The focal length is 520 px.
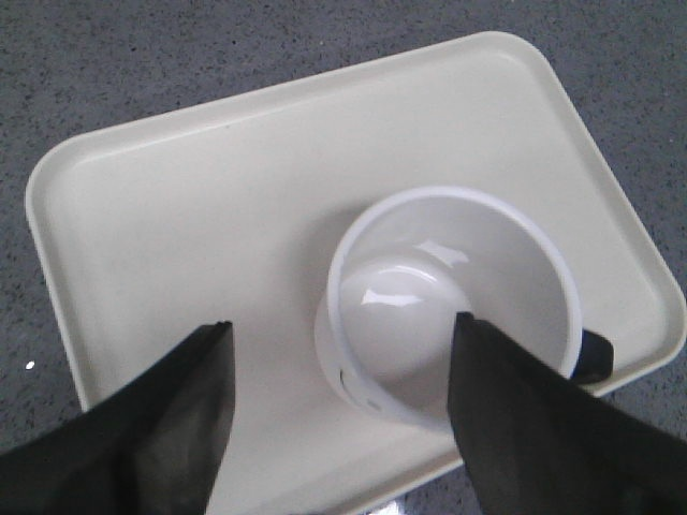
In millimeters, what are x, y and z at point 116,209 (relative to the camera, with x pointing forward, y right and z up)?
(267, -115, 12)

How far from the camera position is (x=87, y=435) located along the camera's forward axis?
0.238ft

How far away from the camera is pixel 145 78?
0.295m

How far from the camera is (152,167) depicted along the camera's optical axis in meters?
0.277

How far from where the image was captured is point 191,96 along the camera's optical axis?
296mm

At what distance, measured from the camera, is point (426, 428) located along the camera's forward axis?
6.95 inches

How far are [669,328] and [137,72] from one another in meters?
0.326

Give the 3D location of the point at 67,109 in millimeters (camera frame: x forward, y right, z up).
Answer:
(282, -147, 66)

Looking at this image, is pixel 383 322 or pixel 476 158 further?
pixel 476 158

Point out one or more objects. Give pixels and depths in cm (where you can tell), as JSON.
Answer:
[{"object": "mug", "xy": [450, 310]}, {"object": "handle", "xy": [592, 356], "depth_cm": 26.8}, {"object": "plate", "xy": [192, 215], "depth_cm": 27.3}]

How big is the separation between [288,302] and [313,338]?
22mm

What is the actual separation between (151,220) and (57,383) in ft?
0.282

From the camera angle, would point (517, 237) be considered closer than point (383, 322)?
Yes

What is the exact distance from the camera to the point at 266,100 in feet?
0.963

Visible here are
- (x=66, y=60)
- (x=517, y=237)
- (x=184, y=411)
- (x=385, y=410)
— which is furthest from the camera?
(x=66, y=60)

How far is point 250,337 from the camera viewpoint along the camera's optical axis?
0.258 metres

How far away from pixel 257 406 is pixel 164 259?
3.36 inches

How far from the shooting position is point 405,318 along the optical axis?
0.897ft
